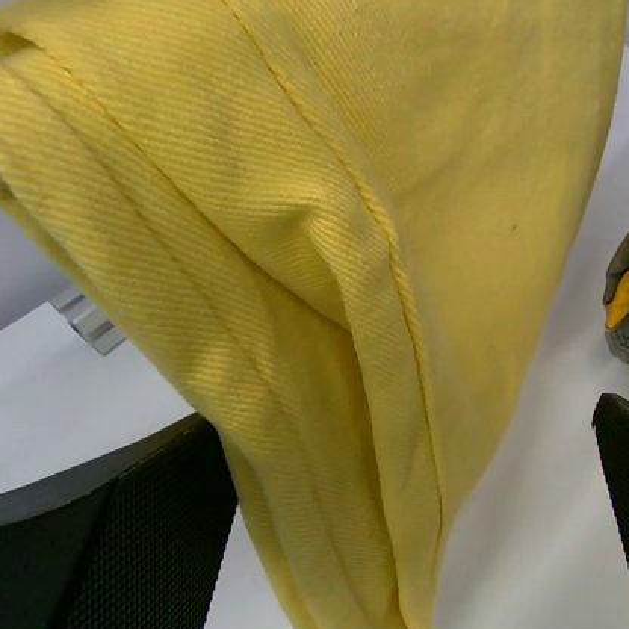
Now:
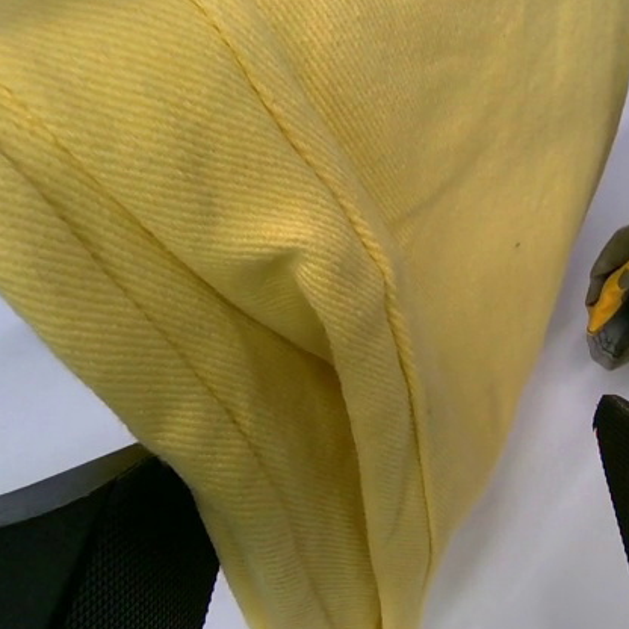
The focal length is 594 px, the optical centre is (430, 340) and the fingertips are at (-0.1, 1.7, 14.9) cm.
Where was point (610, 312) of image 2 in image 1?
[626, 308]
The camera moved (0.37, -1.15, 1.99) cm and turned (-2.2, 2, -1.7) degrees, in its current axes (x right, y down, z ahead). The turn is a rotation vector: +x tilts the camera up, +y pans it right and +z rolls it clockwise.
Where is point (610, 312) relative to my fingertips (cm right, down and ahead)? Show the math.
Match in image 1: (626, 308)
Lens distortion: small
With the camera's turn undone = (626, 308) rotated by (2.2, -2, 1.7) degrees = (605, 291)
Disparity in y = 291 - 312 = -21 px
Pixels from centre = 291 - 340 = -49 px
Depth = (focal length * move down - pixels from centre * move ahead) / disparity = (594 * (-1.15) - (-49) * 1.99) / (-21) = (-683.1 - (-97.51)) / (-21) = -585.59 / (-21) = 27.9 cm
Right of the camera = (x - centre x) * depth / focal length = (610 - 430) * 27.9 / 594 = 8.5 cm
Down from the camera = (y - centre y) * depth / focal length = (312 - 340) * 27.9 / 594 = -1.3 cm
Offset = (right, down, depth) - fingertips = (8.5, -1.3, 27.9) - (-0.1, 1.7, 14.9) = (8.6, -3.0, 13.0) cm
Would the fingertips close on that exact spot? no
